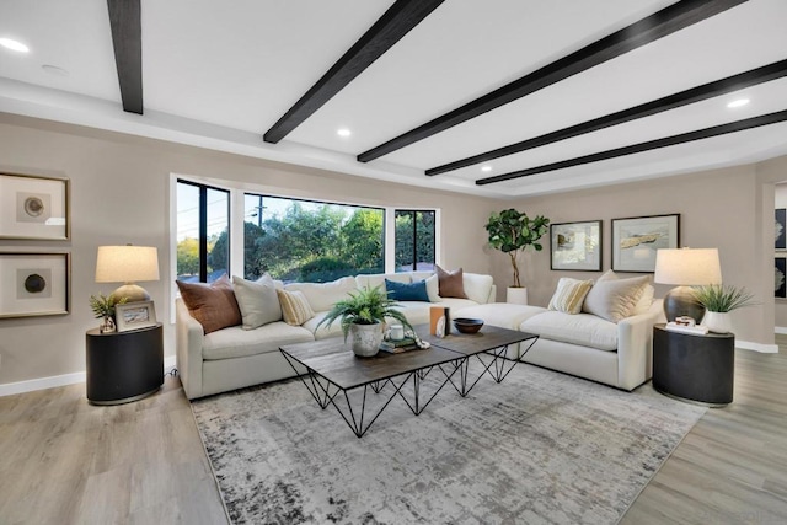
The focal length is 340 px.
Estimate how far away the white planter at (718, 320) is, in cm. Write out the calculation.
Edges: (700, 322), (732, 325)
Actual span ≈ 25.2 cm
Apparent span = √((732 − 700)² + (325 − 322)²) = 32 px
Depth = focal length × actual span / apparent span = 340 × 25.2 / 32 = 267.8 cm
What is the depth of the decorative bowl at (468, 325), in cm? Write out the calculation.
Edges: (453, 322), (483, 325)
Actual span ≈ 26.5 cm
Apparent span = √((483 − 453)² + (325 − 322)²) = 30 px
Depth = focal length × actual span / apparent span = 340 × 26.5 / 30 = 300.3 cm
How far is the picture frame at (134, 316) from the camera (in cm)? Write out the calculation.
Edges: (115, 319), (156, 313)
Actual span ≈ 33.3 cm
Apparent span = √((156 − 115)² + (319 − 313)²) = 41 px
Depth = focal length × actual span / apparent span = 340 × 33.3 / 41 = 276.1 cm
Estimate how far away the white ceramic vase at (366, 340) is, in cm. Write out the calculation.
Edges: (346, 339), (383, 339)
Actual span ≈ 25.4 cm
Apparent span = 383 − 346 = 37 px
Depth = focal length × actual span / apparent span = 340 × 25.4 / 37 = 233.4 cm
